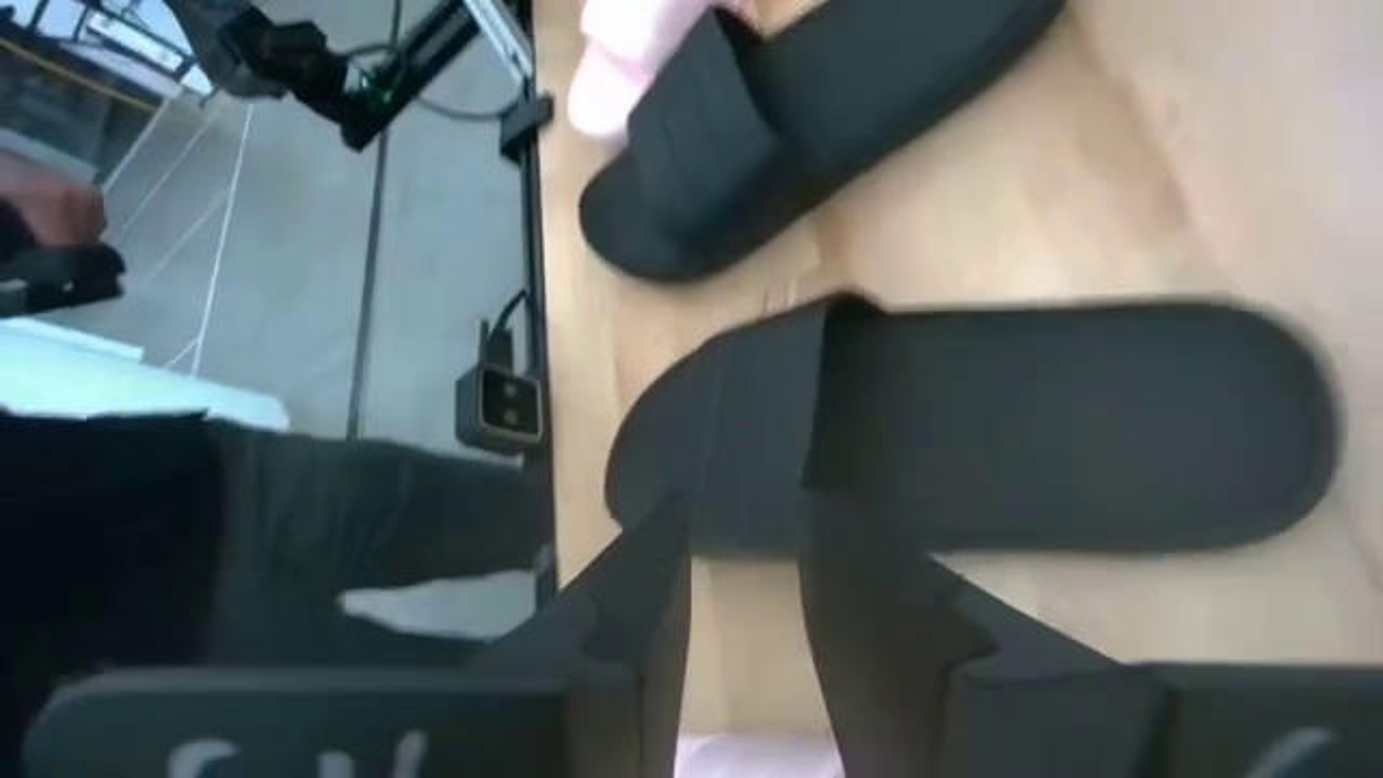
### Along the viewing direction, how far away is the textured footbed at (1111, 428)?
22.8cm

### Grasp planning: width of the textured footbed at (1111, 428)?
8.8cm

